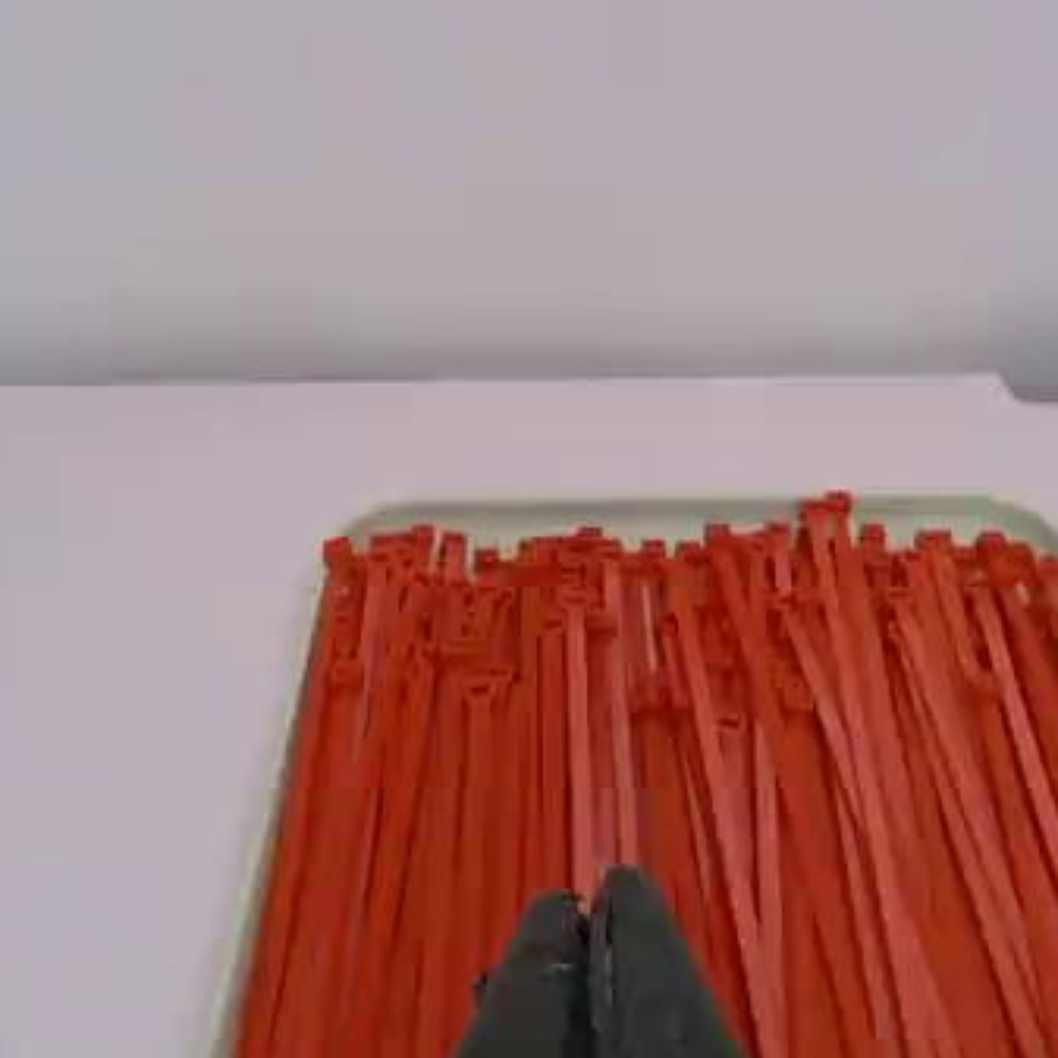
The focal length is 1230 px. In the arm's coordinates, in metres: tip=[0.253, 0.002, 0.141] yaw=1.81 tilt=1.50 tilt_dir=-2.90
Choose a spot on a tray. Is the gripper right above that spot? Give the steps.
Tray: pixel (660, 513)
Where the gripper would land: below the image
Gap right in the image ≈ 0.026 m
Gap up in the image ≈ 0.328 m
Image right, in the arm's axes = (cos(yaw), sin(yaw)) = (cos(1.81), sin(1.81)) = (-0.237, 0.972)
Image up, in the arm's axes = (-sin(yaw), cos(yaw)) = (-0.972, -0.237)
Move = gap right × image right + gap up × image up = 0.026 × (-0.237, 0.972) + 0.328 × (-0.972, -0.237) = (-0.325, -0.052) m
Target = tip + move = (0.253, 0.002) + (-0.325, -0.052) = (-0.072, -0.050) m
Distance to move = √((-0.325)² + (-0.052)²) = 0.329 m
Lined up (within 0.02 m)? 0.329 ≥ 0.02, so no
